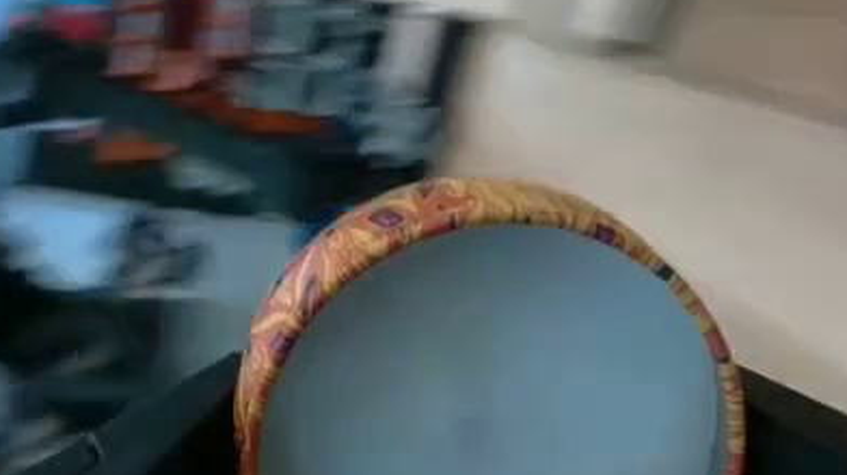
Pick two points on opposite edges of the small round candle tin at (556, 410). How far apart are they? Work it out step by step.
Real size ≈ 6.0 cm
Endpoints: (236, 410), (744, 410)
Size in the image = 744 − 236 = 508 px
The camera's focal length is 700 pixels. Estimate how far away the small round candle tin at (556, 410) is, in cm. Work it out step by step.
Distance from the camera = focal length × real size / size in the image = 700 × 6.0 / 508 = 8.3 cm
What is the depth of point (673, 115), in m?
0.42
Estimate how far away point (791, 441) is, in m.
0.07
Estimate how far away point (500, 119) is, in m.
0.62
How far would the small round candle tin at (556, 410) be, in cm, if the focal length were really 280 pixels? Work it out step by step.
Distance from the camera = focal length × real size / size in the image = 280 × 6.0 / 508 = 3.3 cm
